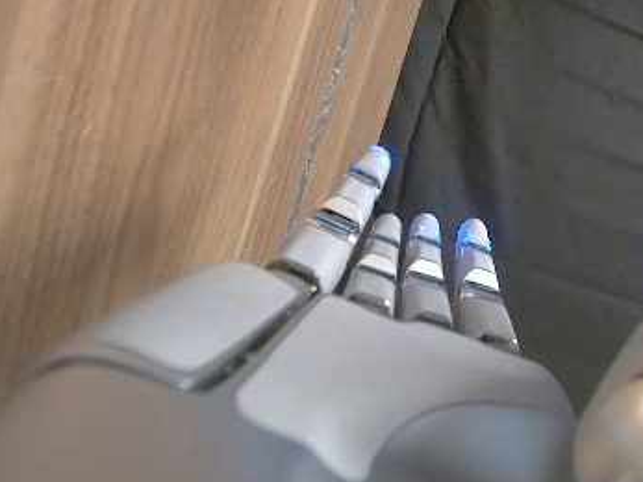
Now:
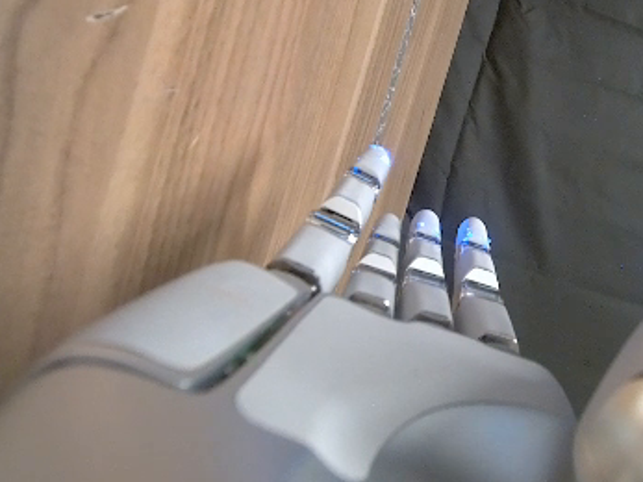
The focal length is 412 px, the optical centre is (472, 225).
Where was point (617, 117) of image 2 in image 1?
[575, 104]
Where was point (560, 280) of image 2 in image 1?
[516, 264]
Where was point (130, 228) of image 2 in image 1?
[11, 220]
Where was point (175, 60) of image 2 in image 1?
[53, 47]
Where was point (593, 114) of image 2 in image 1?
[552, 100]
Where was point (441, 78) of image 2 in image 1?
[399, 59]
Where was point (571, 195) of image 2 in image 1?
[529, 180]
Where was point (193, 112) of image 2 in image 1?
[82, 100]
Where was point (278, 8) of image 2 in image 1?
out of view
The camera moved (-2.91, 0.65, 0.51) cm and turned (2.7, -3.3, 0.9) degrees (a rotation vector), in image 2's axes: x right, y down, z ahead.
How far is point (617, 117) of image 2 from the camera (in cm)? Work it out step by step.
Same point in image 1: (575, 104)
Lens distortion: small, but non-square pixels can throw off triangulation
Depth ≈ 63.9 cm
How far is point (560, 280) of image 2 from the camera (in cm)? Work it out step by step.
Same point in image 1: (516, 264)
Lens distortion: small
Without the rotation = (516, 264) rotated by (-2.7, 3.3, -0.9) degrees = (541, 283)
Disparity in x = 541 − 560 = -19 px
Pixels from centre = 541 − 472 = 69 px
Depth = (focal length × move right − pixels from centre × move ahead) ÷ disparity = (412 × (-2.91) − 69 × 0.51) ÷ (-19) = (-1198.92 − 35.19) ÷ (-19) = -1234.11 ÷ (-19) = 65.0 cm
